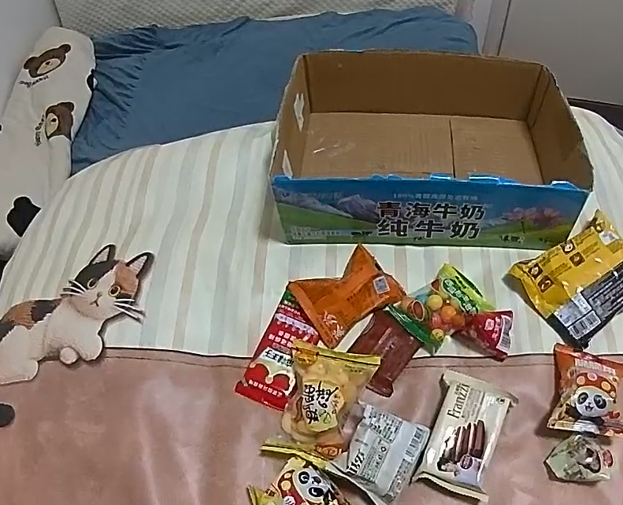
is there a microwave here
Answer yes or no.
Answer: No
What's the distance to the open cardboard box at (432, 215) from the camera position?
Answer: I'd estimate 51.7 cm.
